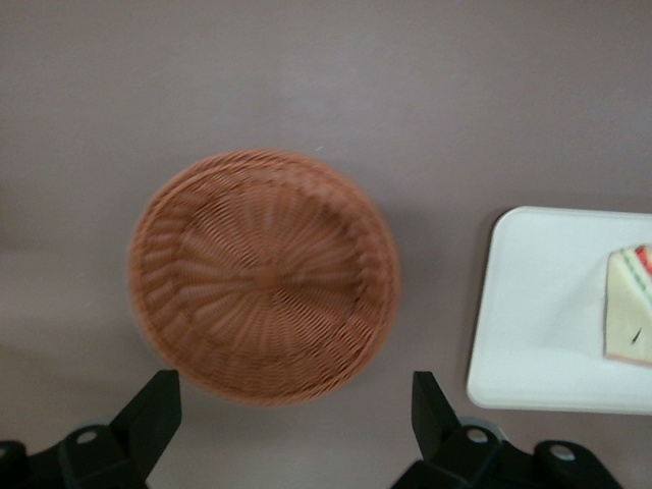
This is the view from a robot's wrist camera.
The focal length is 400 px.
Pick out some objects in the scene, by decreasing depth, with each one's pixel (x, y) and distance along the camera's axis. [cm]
- white rectangular tray: [538, 344]; 50.9 cm
- brown wicker basket: [268, 277]; 46.9 cm

